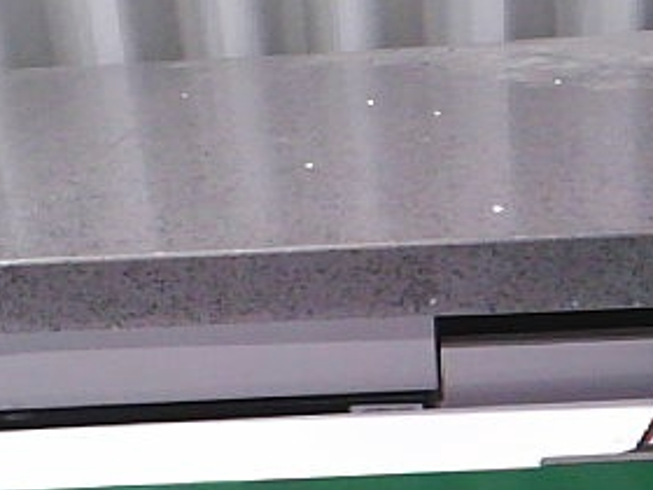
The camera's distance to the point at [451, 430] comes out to 22.2 in.
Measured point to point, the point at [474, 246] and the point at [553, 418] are 3.9 in apart.
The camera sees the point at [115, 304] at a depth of 22.7 in.
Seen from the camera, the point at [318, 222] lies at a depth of 23.3 in.
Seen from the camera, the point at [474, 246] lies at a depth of 21.5 in.
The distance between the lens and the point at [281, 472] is 21.3 in.
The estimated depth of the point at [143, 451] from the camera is 22.7 in.
